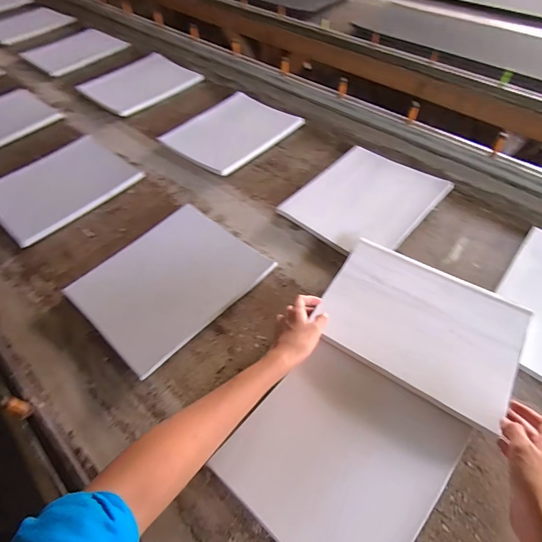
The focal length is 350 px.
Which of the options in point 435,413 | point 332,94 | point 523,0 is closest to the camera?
point 435,413

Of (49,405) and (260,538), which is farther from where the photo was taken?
(49,405)

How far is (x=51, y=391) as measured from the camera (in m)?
0.503

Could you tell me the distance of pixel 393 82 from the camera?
1.237 meters

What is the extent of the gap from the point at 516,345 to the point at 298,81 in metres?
0.819

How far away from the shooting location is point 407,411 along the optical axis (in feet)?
1.444

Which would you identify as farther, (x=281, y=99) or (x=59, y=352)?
(x=281, y=99)

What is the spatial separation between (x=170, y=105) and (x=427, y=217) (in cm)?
73.4

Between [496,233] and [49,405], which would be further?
[496,233]

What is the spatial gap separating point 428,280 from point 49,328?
1.985 ft

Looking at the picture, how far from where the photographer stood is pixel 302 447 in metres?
0.435

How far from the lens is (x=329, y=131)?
0.846 meters

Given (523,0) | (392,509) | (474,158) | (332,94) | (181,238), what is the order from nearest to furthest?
(392,509), (181,238), (474,158), (332,94), (523,0)

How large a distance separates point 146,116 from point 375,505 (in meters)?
0.977

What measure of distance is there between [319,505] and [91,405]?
326 millimetres

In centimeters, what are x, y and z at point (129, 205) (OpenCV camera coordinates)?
(-29.1, -13.4, 72.4)

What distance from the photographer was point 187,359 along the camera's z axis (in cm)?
51.8

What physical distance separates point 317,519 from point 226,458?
4.86 inches

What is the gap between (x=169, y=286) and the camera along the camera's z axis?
1.863 feet

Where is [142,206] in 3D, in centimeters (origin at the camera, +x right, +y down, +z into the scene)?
(-26.3, -13.2, 71.9)

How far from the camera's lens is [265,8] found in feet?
4.562

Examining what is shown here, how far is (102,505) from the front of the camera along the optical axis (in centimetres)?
25.9

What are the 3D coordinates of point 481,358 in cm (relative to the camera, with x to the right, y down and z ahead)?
(28.1, 11.7, 47.1)
